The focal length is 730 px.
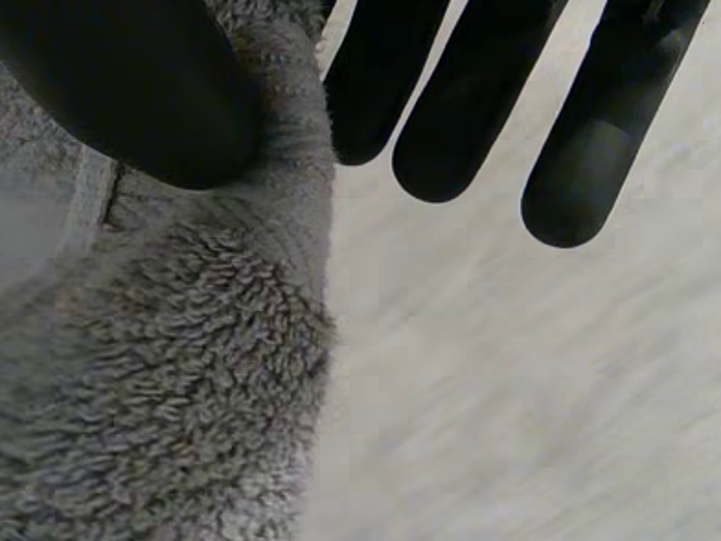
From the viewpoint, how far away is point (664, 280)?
0.469 m

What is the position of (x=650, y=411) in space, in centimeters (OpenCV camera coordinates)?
(18.8, 9.1, 48.0)

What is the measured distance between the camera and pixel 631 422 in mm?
481

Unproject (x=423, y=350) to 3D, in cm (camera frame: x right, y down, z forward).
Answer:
(4.1, 5.2, 48.3)

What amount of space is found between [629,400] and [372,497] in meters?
0.180

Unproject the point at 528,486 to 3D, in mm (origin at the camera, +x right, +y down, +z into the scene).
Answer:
(110, 142, 490)

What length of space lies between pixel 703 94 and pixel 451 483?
29.8 centimetres

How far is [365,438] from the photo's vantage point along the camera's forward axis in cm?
49.3

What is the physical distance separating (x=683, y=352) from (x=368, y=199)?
0.739 feet

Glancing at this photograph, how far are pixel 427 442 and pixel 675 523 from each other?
16.9cm

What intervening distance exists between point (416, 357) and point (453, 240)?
3.20 inches

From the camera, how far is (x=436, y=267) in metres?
0.475

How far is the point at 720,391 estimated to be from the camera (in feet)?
1.561

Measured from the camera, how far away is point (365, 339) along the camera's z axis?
0.484 metres

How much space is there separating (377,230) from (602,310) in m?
0.153

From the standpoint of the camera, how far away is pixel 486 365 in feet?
1.581

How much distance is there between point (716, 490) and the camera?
0.483 meters

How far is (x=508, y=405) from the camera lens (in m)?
0.484
